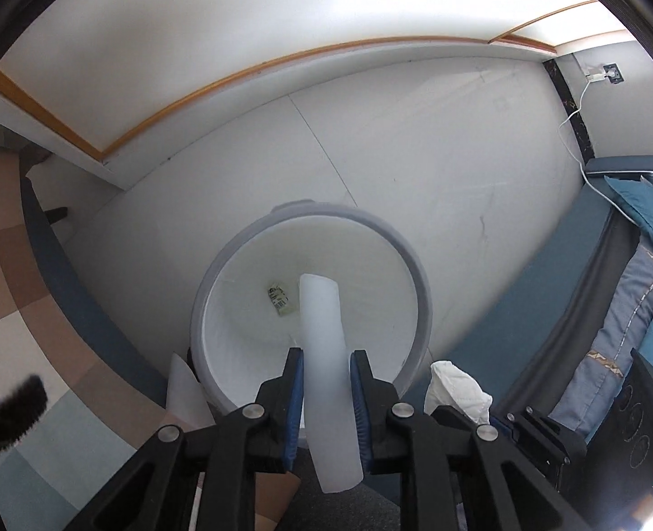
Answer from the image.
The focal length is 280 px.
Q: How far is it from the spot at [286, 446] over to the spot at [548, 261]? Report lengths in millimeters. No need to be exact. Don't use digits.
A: seven hundred forty millimetres
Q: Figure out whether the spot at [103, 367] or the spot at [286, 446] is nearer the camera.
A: the spot at [286, 446]
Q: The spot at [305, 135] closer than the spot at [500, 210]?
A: yes
